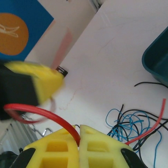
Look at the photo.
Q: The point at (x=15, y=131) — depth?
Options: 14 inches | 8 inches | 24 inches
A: 24 inches
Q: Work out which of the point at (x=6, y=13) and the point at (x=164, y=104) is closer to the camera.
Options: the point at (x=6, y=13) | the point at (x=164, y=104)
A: the point at (x=164, y=104)
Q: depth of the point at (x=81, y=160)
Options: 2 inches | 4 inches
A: 2 inches
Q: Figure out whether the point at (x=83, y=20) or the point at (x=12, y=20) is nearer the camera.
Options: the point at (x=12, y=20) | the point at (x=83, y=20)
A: the point at (x=12, y=20)
